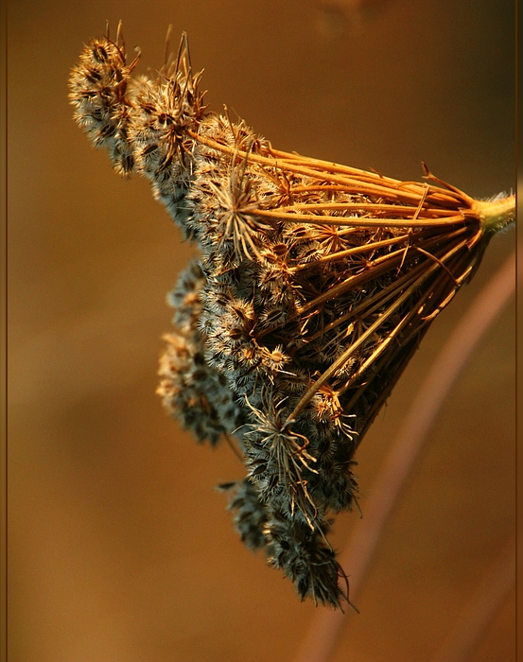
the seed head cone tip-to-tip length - 6.0 cm
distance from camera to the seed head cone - 7.0 cm
